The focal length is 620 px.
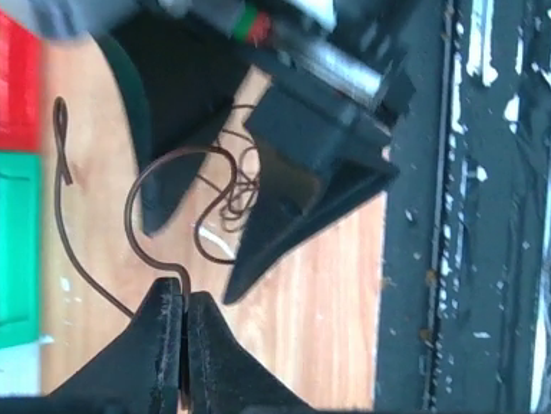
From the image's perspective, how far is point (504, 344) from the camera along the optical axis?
428 millimetres

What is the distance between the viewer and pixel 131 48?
170 millimetres

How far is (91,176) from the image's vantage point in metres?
0.41

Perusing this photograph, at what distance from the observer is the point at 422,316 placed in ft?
1.46

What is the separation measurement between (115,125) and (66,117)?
34 mm

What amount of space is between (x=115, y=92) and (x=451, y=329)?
0.894 ft

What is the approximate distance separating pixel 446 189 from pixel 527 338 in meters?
0.11

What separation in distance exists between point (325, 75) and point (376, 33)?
0.051ft

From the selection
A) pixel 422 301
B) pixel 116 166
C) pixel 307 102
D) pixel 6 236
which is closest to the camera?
pixel 307 102

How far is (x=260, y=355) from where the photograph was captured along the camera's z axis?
0.42 meters

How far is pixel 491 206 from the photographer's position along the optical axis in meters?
0.42

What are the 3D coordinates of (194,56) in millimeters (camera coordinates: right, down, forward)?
(-27, -49, 200)

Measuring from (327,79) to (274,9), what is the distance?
1.9cm

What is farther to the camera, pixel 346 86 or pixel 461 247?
pixel 461 247

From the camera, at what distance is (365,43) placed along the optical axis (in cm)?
14.5

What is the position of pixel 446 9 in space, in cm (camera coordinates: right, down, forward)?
(10.9, -12.8, 42.3)

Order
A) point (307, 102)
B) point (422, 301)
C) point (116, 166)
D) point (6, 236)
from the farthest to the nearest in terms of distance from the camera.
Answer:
point (422, 301) > point (116, 166) > point (6, 236) > point (307, 102)

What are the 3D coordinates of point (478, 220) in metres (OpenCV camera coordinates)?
(0.129, 0.009, 0.424)

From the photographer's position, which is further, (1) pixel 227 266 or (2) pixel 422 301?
(2) pixel 422 301

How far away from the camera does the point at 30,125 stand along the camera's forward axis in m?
0.37

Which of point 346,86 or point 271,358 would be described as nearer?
point 346,86

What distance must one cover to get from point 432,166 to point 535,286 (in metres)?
0.10

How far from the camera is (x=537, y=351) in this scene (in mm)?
427
